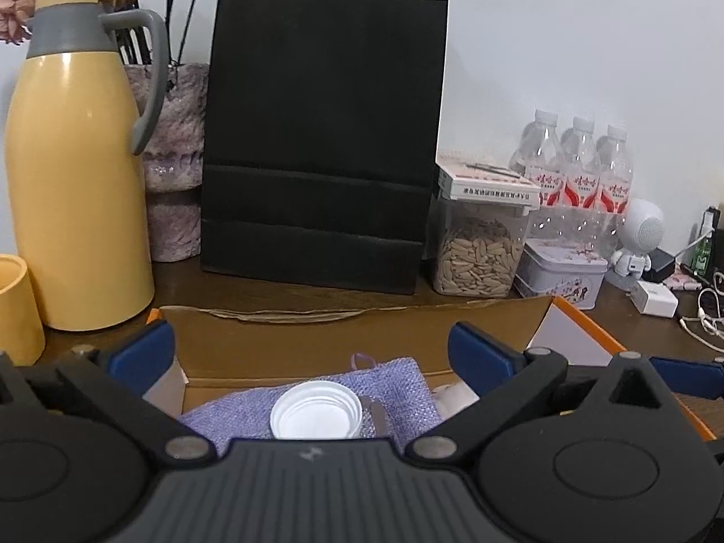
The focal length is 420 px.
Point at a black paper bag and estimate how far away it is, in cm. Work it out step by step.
Pixel: (320, 139)
Edge pixels: (204, 125), (436, 147)
Size in the image = √((436 − 204)² + (147 − 125)²) = 233 px
Real size ≈ 24.8 cm
Depth = focal length × real size ÷ size in the image = 420 × 24.8 ÷ 233 = 44.7 cm
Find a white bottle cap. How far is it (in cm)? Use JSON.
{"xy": [316, 411], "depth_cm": 17.3}
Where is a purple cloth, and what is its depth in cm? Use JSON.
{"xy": [397, 383], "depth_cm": 21.1}
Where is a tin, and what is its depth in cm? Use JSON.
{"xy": [561, 275], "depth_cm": 42.4}
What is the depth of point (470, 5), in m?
0.463
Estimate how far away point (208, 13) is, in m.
0.495
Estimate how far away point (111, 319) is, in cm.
35.2
